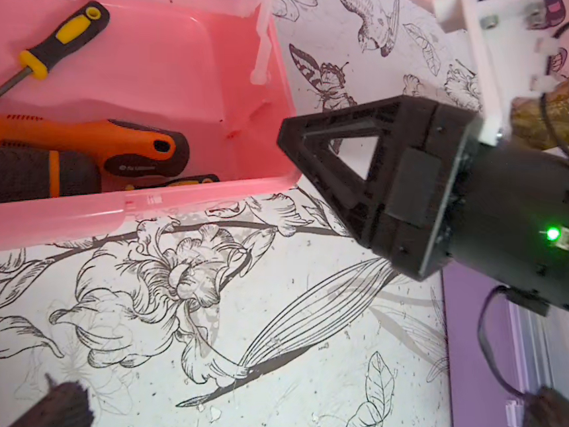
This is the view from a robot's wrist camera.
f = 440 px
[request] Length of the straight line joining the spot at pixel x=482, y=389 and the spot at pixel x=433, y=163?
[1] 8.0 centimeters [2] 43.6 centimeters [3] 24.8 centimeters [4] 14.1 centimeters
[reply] [3]
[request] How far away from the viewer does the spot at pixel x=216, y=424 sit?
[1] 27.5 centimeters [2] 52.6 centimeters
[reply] [1]
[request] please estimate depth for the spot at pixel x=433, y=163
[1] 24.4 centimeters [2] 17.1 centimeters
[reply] [2]
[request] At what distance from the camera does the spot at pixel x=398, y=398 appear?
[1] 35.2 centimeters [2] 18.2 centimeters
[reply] [1]
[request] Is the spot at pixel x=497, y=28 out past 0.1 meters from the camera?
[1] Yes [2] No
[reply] [1]
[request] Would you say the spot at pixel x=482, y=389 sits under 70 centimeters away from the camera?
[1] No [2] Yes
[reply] [2]
